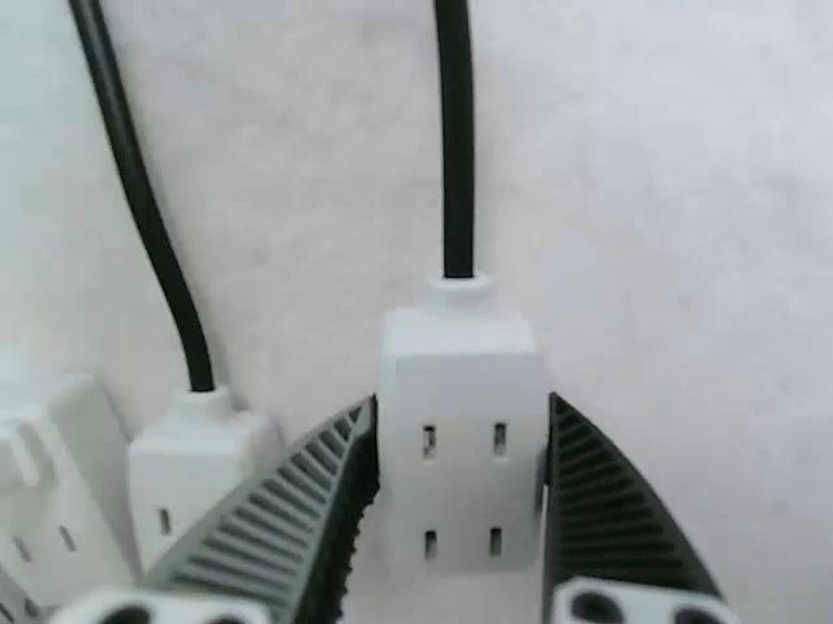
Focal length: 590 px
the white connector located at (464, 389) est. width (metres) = 0.03
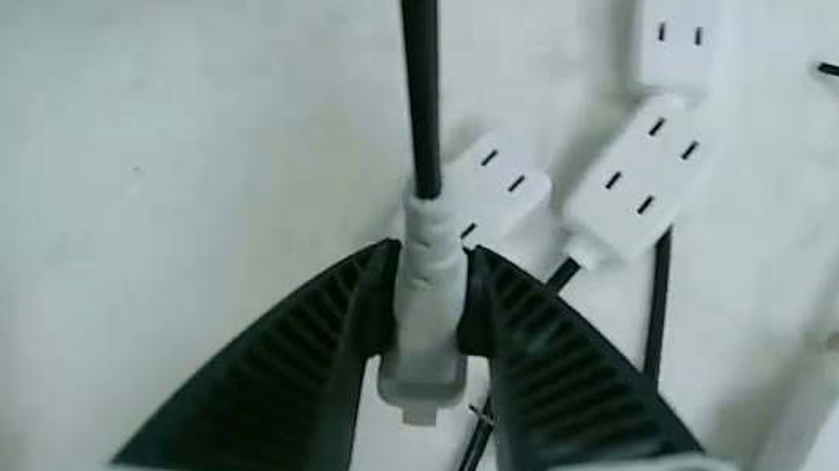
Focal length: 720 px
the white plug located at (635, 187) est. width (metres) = 0.03
